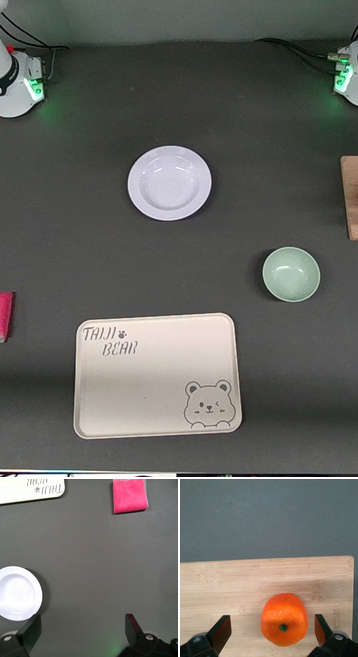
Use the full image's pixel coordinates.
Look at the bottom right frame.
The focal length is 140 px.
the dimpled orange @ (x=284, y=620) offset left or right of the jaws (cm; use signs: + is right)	+1.3
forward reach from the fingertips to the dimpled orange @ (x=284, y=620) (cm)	1.5
